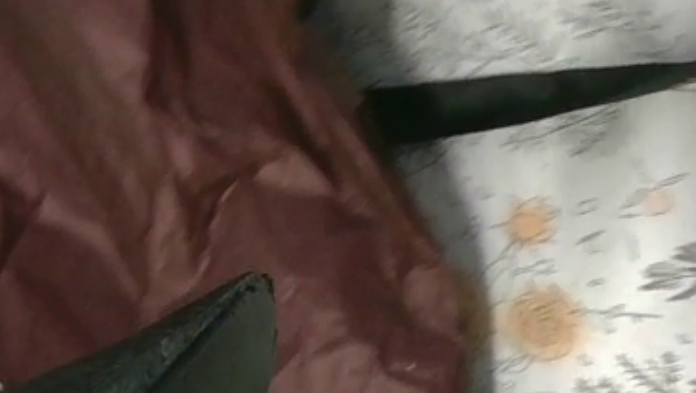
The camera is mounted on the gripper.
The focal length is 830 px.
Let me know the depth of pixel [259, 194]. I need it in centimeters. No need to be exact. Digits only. 31
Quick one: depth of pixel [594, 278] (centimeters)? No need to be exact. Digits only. 28
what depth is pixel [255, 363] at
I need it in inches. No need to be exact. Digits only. 6
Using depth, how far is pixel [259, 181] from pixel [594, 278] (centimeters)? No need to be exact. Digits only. 13
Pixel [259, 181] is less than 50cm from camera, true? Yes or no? yes
